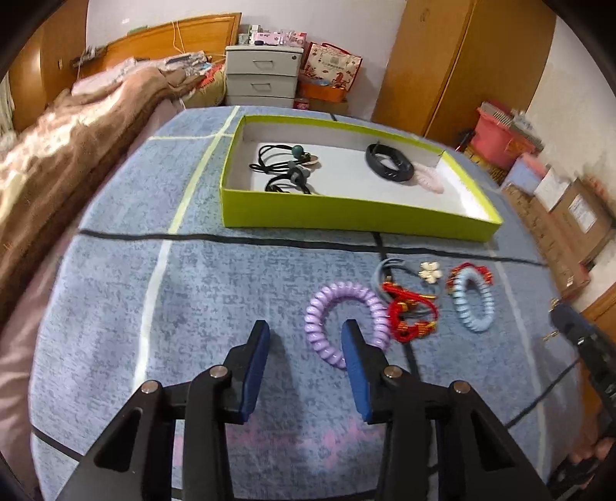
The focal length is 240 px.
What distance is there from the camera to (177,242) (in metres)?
0.147

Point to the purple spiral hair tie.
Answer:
[327,301]

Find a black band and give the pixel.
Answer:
[389,164]

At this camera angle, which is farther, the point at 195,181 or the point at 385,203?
the point at 195,181

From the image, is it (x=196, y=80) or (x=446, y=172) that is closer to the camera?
(x=446, y=172)

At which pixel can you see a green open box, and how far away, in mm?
[347,222], 170 mm

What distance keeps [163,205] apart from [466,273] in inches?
9.85

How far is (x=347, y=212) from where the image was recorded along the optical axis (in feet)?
0.526

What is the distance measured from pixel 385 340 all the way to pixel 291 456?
0.083 meters

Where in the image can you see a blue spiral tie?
(474,305)

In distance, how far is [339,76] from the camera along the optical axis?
3.780 ft

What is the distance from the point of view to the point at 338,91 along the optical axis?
120.7cm

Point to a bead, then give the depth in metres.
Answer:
(298,152), 0.221 metres

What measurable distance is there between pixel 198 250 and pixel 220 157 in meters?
0.122

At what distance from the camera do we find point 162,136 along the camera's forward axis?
9.13 inches

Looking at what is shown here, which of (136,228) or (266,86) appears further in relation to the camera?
(266,86)

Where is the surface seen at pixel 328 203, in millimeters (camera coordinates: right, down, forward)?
(16, -41, 152)

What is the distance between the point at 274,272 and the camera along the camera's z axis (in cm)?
14.7

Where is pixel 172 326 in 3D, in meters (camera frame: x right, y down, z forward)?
(-0.074, 0.034, 0.115)

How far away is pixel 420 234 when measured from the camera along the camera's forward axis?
18.9 cm

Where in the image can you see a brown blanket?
(77, 154)

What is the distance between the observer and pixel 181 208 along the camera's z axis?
166 millimetres

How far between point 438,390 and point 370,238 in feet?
0.431
